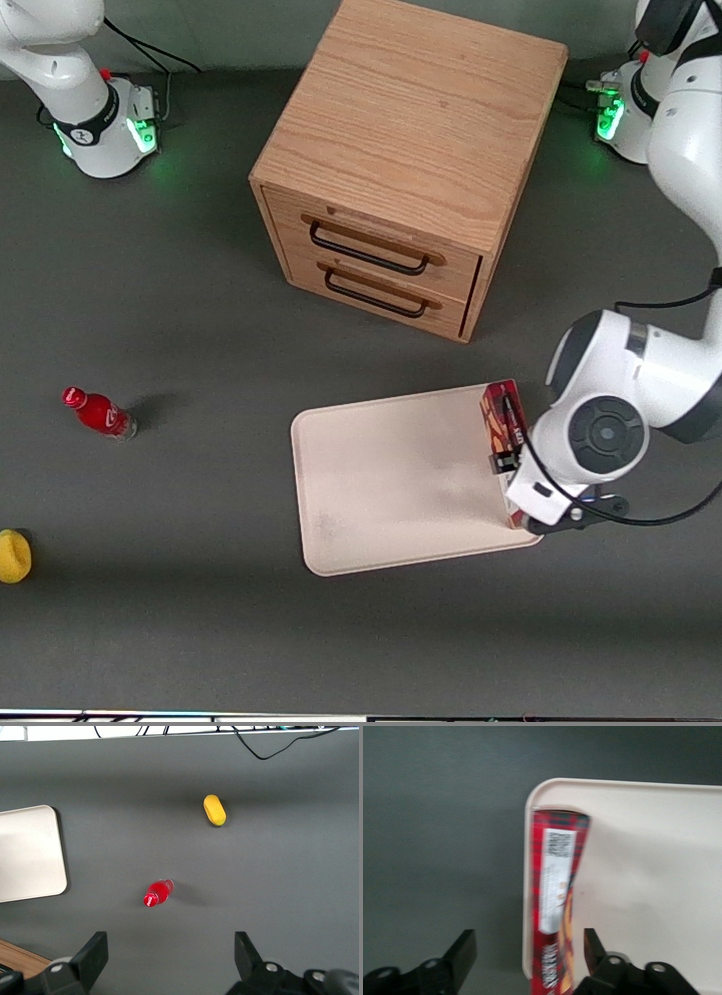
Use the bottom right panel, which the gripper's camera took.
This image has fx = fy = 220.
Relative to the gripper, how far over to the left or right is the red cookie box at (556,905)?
Roughly 21mm right for the red cookie box at (556,905).

